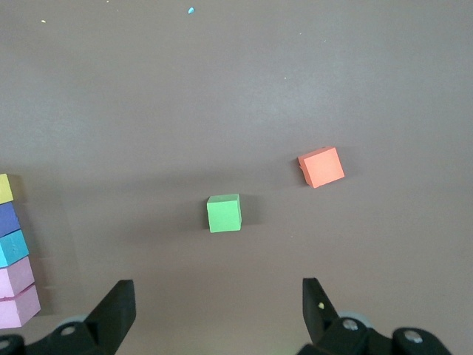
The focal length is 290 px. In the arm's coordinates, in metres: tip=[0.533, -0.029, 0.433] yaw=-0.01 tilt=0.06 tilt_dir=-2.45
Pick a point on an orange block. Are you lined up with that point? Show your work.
Orange block: at (321, 166)
Going straight down, the gripper lands at: (240, 175)
Gap right in the image ≈ 0.152 m
Gap up in the image ≈ 0.026 m
Image right, in the arm's axes = (cos(yaw), sin(yaw)) = (cos(-0.01), sin(-0.01)) = (1.000, -0.010)
Image up, in the arm's axes = (-sin(yaw), cos(yaw)) = (0.010, 1.000)
Move = gap right × image right + gap up × image up = 0.152 × (1.000, -0.010) + 0.026 × (0.010, 1.000) = (0.152, 0.024) m
Goal = tip + move = (0.533, -0.029) + (0.152, 0.024) = (0.685, -0.005) m
Distance to move = √(0.152² + 0.024²) = 0.154 m
Lined up (within 0.02 m)? 0.154 ≥ 0.02, so no
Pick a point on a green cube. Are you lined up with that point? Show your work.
Green cube: at (224, 211)
Going straight down, the gripper lands at: (240, 175)
Gap right in the image ≈ -0.029 m
Gap up in the image ≈ -0.060 m
Image right, in the arm's axes = (cos(yaw), sin(yaw)) = (cos(-0.01), sin(-0.01)) = (1.000, -0.010)
Image up, in the arm's axes = (-sin(yaw), cos(yaw)) = (0.010, 1.000)
Move = gap right × image right + gap up × image up = -0.029 × (1.000, -0.010) + (-0.060) × (0.010, 1.000) = (-0.030, -0.060) m
Goal = tip + move = (0.533, -0.029) + (-0.030, -0.060) = (0.503, -0.089) m
Distance to move = √((-0.030)² + (-0.060)²) = 0.067 m
Lined up (within 0.02 m)? 0.067 ≥ 0.02, so no
